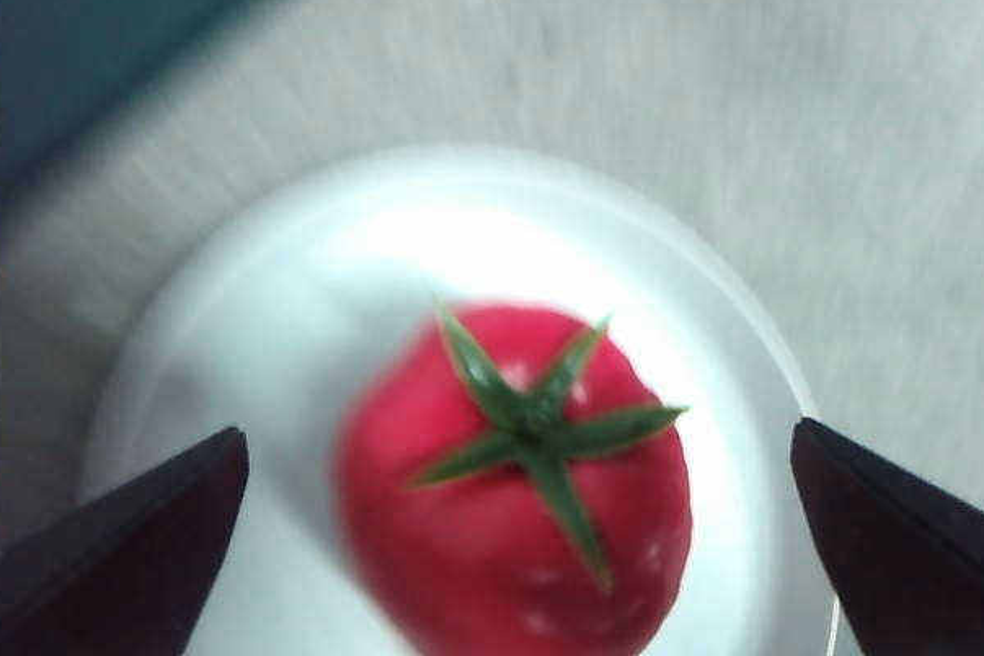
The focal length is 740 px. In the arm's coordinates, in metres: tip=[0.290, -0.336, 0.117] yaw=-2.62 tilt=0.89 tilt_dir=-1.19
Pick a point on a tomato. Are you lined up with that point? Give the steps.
Tomato: pixel (518, 518)
Going straight down, the gripper lands at: (504, 485)
Offset right in the picture ≈ 0.002 m
Offset up in the picture ≈ -0.006 m
Picture right, in the arm's axes = (cos(yaw), sin(yaw)) = (cos(-2.62), sin(-2.62)) = (-0.867, -0.498)
Picture up, in the arm's axes = (-sin(yaw), cos(yaw)) = (0.498, -0.867)
Move = offset right × picture right + offset up × picture up = 0.002 × (-0.867, -0.498) + (-0.006) × (0.498, -0.867) = (-0.005, 0.004) m
Target = tip + move = (0.290, -0.336) + (-0.005, 0.004) = (0.285, -0.332) m
Distance to move = √((-0.005)² + 0.004²) = 0.006 m
Lined up (within 0.02 m)? 0.006 < 0.02, so yes
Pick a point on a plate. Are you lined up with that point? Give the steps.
Plate: pixel (301, 296)
Going straight down, the gripper lands at: (504, 485)
Offset right in the picture ≈ -0.053 m
Offset up in the picture ≈ 0.063 m
Picture right, in the arm's axes = (cos(yaw), sin(yaw)) = (cos(-2.62), sin(-2.62)) = (-0.867, -0.498)
Picture up, in the arm's axes = (-sin(yaw), cos(yaw)) = (0.498, -0.867)
Move = offset right × picture right + offset up × picture up = -0.053 × (-0.867, -0.498) + 0.063 × (0.498, -0.867) = (0.077, -0.028) m
Target = tip + move = (0.290, -0.336) + (0.077, -0.028) = (0.367, -0.364) m
Distance to move = √(0.077² + (-0.028)²) = 0.082 m
Lined up (within 0.02 m)? 0.082 ≥ 0.02, so no
